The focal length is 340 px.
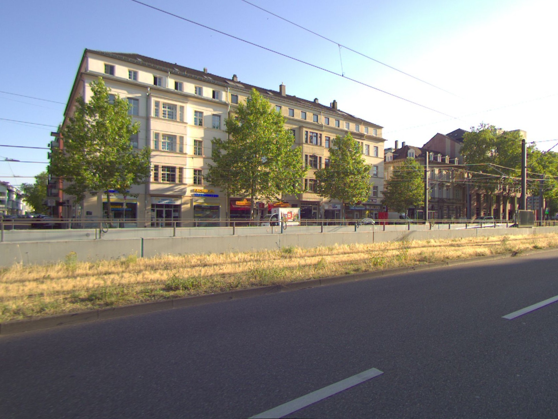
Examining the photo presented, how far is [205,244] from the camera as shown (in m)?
10.7

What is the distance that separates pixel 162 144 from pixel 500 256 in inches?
1712

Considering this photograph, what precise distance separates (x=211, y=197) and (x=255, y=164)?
8198mm

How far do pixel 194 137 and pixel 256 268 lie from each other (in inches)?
1454

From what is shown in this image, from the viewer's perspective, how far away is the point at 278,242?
40.4 feet

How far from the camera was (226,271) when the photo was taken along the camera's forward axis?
7664mm

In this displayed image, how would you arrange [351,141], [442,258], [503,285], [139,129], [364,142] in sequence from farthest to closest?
[364,142] → [351,141] → [139,129] → [442,258] → [503,285]

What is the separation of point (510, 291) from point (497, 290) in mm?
213

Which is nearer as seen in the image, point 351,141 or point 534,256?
point 534,256

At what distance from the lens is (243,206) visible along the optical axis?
45.3 m

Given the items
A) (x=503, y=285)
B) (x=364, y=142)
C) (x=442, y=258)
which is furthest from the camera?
(x=364, y=142)

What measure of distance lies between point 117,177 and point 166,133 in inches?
462

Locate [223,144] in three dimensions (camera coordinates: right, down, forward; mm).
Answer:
(-5817, -6490, 35938)

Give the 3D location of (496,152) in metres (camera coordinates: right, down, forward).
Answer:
(45.53, -11.48, 71.75)

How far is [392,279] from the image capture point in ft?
23.8

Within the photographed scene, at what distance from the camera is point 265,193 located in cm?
4035

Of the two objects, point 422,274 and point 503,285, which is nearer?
point 503,285

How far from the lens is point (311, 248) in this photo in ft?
38.9

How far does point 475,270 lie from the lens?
28.0 ft

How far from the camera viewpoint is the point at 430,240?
52.3ft

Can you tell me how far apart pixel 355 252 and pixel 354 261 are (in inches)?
89.9

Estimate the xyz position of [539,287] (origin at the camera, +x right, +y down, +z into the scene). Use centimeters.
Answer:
(516, 148, 677)

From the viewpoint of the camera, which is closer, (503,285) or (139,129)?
(503,285)
